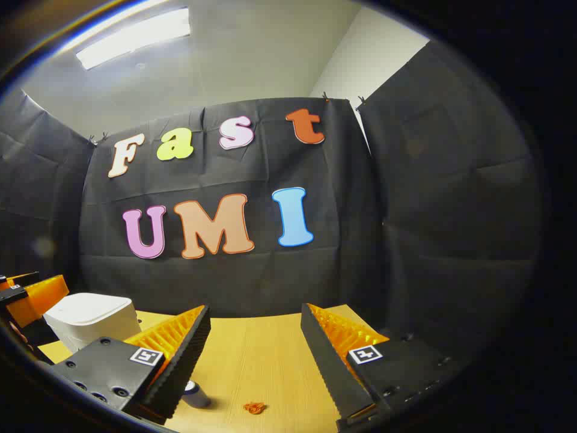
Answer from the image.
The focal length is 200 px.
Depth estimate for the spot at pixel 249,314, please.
77.6 centimetres.

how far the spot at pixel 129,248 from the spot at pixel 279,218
80.2 centimetres.

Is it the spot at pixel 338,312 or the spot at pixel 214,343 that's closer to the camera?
The spot at pixel 214,343.

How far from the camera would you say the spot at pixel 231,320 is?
72.2 centimetres.

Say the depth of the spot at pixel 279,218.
89.3 centimetres.

